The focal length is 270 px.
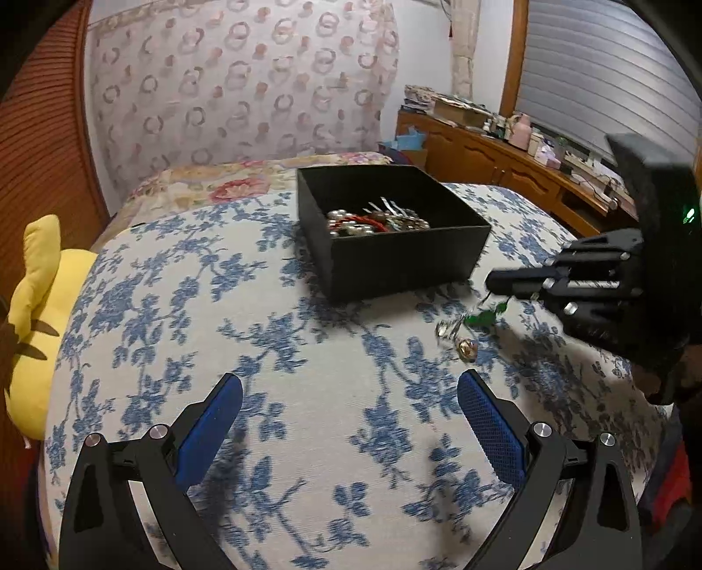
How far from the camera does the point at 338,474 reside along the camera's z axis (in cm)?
11.2

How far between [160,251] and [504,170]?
1.609 meters

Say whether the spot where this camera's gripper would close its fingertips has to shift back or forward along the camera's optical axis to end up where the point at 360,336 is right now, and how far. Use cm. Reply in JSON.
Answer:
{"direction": "forward", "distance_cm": 4.2}

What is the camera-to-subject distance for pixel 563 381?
0.501 feet

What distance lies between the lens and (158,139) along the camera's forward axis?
1.295m

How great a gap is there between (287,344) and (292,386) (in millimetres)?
29

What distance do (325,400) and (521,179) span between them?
1537 millimetres

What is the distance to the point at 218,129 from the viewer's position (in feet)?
4.840

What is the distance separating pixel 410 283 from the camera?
197 mm

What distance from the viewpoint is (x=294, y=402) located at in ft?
0.451

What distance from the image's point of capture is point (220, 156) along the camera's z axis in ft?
5.341

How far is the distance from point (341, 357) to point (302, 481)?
7.8cm

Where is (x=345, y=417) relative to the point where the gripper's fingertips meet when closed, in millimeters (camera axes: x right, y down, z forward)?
(-2, 29, 4)

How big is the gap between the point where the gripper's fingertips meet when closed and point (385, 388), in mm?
32

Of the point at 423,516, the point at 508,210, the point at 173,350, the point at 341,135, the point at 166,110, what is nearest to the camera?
the point at 423,516

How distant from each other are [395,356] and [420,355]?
1.7cm

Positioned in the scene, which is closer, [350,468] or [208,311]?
[350,468]

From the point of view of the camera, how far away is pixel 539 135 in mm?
1116

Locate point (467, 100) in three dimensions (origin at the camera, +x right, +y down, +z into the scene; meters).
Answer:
(0.919, -1.562, 1.548)

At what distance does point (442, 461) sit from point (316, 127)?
218.3cm

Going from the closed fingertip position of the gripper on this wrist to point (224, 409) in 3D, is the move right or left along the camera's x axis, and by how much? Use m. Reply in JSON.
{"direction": "left", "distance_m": 0.050}

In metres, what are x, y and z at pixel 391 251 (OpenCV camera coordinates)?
(0.025, -0.029, 0.167)

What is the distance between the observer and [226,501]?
9.4 cm

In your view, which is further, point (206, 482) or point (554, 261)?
point (554, 261)

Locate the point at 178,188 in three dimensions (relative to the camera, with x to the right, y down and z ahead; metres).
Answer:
(-0.746, -0.477, 0.927)

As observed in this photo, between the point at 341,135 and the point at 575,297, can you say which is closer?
the point at 575,297

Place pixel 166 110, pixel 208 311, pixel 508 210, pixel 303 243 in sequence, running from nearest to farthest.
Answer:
pixel 208 311 < pixel 303 243 < pixel 508 210 < pixel 166 110
